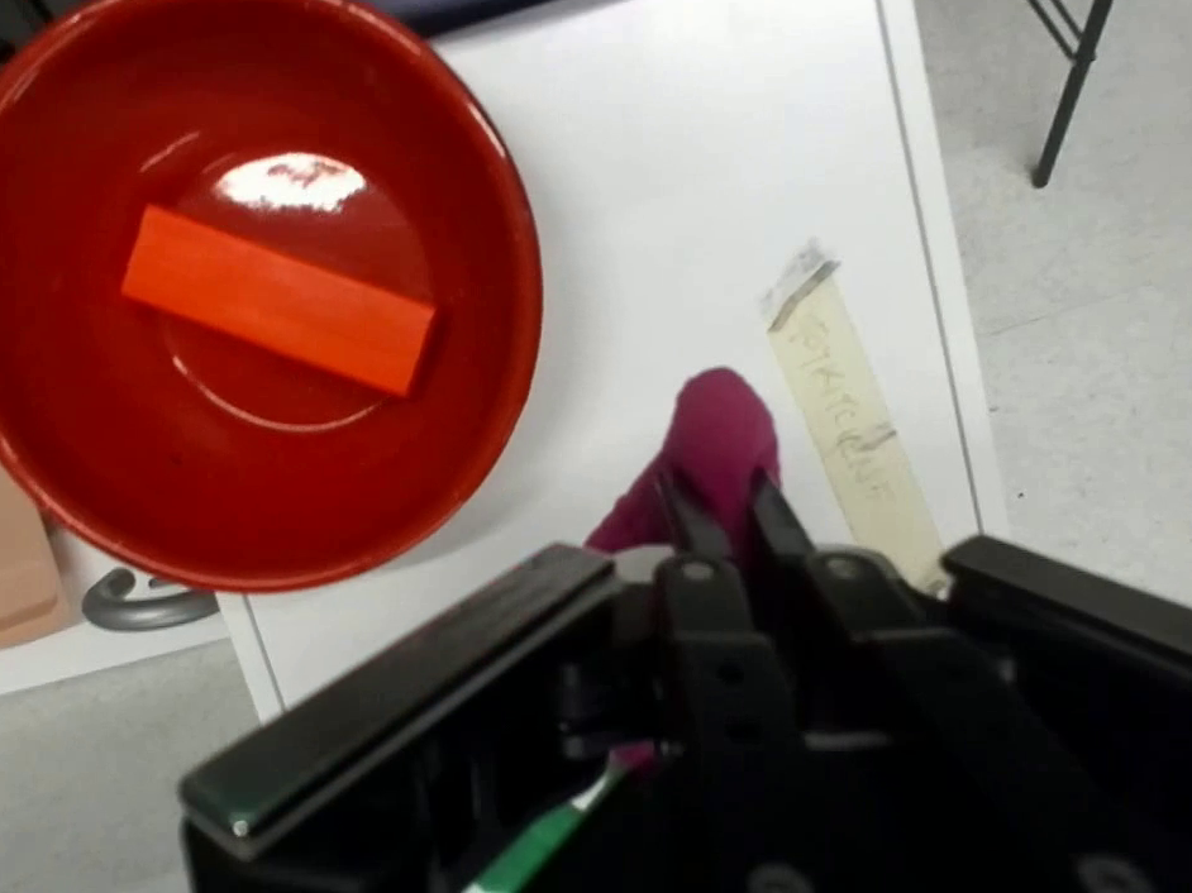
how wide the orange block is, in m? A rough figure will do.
0.03 m
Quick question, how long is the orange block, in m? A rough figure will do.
0.09 m
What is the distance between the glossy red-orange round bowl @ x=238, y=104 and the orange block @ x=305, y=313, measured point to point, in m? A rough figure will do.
0.06 m
